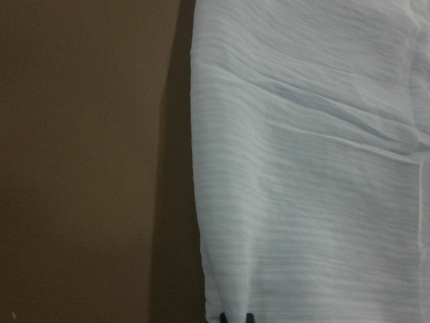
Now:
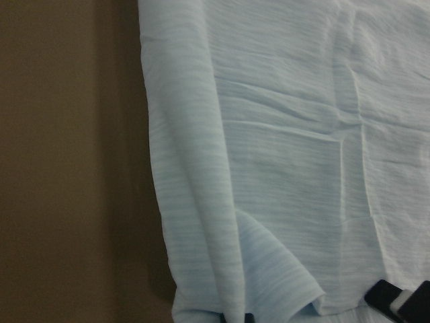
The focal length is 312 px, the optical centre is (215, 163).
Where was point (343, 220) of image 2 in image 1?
[422, 245]
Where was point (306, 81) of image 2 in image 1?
[385, 100]
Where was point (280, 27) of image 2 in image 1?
[359, 46]
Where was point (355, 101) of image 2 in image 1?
out of view
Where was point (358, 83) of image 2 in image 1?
out of view
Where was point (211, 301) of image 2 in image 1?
out of view
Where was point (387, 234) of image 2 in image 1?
out of view
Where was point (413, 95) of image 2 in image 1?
out of view
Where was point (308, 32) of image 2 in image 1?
[386, 51]
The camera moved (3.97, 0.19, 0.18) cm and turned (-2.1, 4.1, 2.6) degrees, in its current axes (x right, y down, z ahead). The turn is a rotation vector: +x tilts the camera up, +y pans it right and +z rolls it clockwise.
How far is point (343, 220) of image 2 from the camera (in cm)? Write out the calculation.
Same point in image 1: (422, 245)
Lens distortion: small
Without the rotation = (422, 245) rotated by (2.1, -4.1, -2.6) degrees = (393, 221)
Disparity in x = 393 − 343 = 50 px
Pixels from centre = 393 − 215 = 178 px
Depth = (focal length × move right − pixels from centre × move ahead) / disparity = (312 × 3.97 − 178 × 0.18) / 50 = (1238.64 − 32.04) / 50 = 1206.6 / 50 = 24.1 cm
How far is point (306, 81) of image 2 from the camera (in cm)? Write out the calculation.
Same point in image 1: (385, 100)
Lens distortion: small
Without the rotation = (385, 100) rotated by (2.1, -4.1, -2.6) degrees = (355, 83)
Disparity in x = 355 − 306 = 49 px
Pixels from centre = 355 − 215 = 140 px
Depth = (focal length × move right − pixels from centre × move ahead) / disparity = (312 × 3.97 − 140 × 0.18) / 49 = (1238.64 − 25.2) / 49 = 1213.44 / 49 = 24.8 cm
